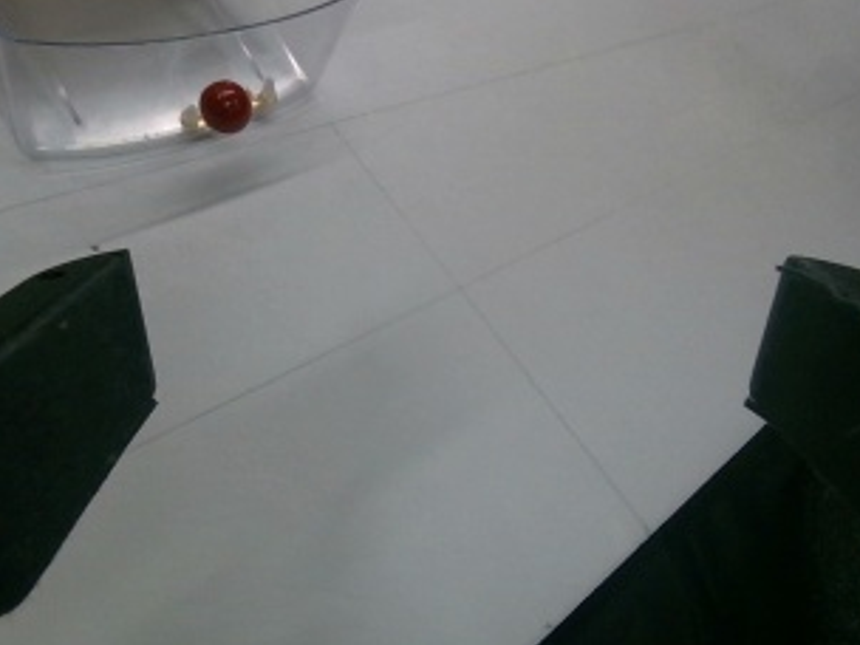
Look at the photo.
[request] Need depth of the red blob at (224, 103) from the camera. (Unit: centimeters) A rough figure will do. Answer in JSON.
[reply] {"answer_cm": 20}
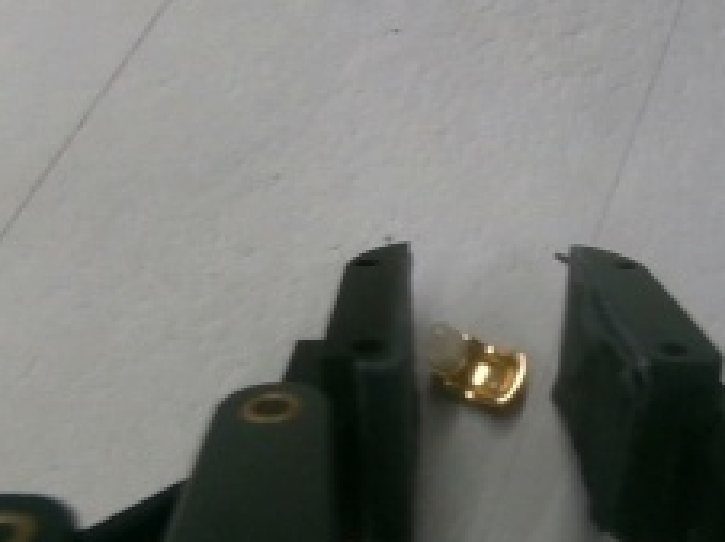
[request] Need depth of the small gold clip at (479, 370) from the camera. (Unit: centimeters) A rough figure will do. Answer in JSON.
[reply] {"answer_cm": 11}
